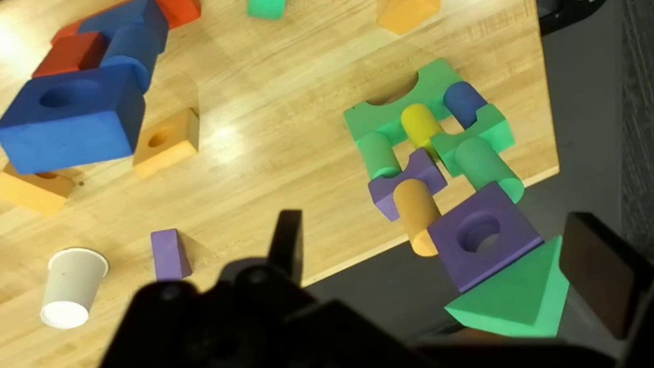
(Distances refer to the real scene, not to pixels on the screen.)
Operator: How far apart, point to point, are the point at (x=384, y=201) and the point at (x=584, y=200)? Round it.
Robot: 90 in.
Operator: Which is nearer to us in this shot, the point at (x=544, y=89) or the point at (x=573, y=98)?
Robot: The point at (x=544, y=89).
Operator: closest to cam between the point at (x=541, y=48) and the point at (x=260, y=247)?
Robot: The point at (x=541, y=48).
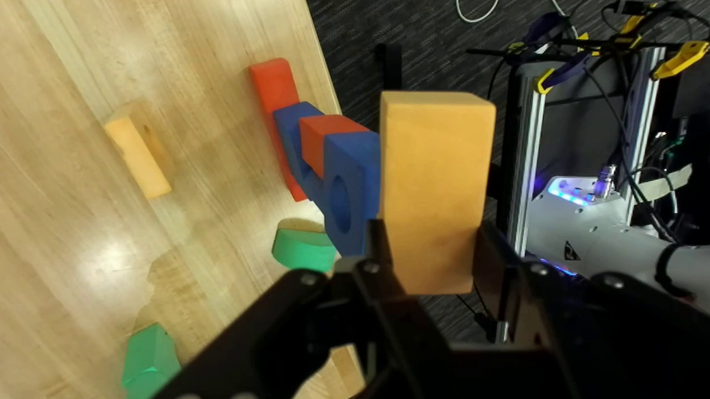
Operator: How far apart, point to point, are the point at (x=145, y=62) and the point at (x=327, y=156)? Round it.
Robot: 10 in.
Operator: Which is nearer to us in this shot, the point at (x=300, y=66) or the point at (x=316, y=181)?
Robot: The point at (x=316, y=181).
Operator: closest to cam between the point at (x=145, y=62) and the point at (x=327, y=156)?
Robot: The point at (x=327, y=156).
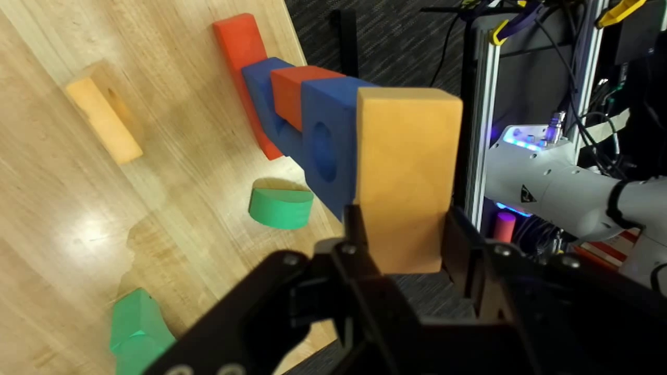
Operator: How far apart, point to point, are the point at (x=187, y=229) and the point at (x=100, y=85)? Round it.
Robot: 8 in.
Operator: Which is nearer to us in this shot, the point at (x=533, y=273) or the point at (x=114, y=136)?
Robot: The point at (x=533, y=273).
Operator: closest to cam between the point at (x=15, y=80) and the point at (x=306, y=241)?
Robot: The point at (x=15, y=80).
